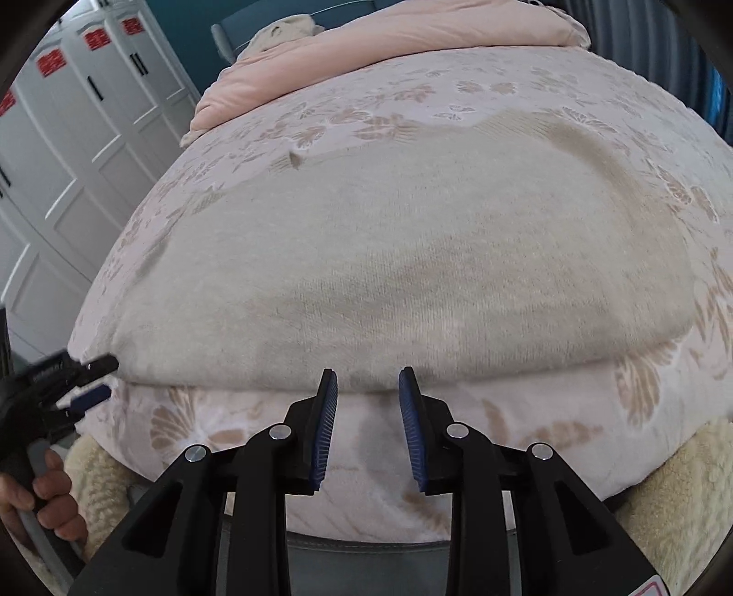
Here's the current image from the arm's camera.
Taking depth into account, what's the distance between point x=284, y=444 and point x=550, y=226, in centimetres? 16.7 centimetres
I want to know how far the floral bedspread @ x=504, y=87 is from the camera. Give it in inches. 13.8 inches
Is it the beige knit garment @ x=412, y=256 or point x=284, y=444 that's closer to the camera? point x=284, y=444
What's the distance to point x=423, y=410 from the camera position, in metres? 0.092 metres
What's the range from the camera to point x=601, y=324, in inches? 4.2 inches
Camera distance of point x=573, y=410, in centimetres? 11.5 centimetres
